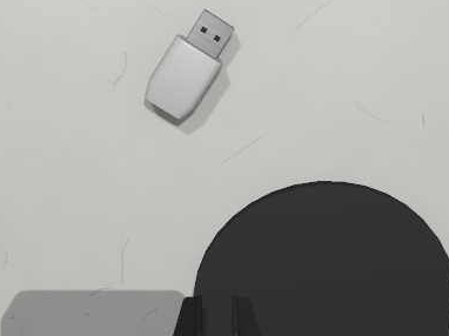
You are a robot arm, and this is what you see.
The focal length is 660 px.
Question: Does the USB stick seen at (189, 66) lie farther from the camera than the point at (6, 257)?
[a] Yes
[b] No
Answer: [b] No

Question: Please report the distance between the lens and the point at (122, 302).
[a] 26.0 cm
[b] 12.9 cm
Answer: [a] 26.0 cm

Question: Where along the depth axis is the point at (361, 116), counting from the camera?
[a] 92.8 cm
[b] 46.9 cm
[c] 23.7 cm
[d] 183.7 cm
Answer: [c] 23.7 cm

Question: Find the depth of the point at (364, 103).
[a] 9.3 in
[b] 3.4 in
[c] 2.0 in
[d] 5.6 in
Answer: [a] 9.3 in

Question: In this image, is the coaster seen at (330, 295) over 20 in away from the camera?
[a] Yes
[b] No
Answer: [b] No

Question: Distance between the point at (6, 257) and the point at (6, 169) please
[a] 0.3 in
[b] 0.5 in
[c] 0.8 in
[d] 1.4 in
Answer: [d] 1.4 in

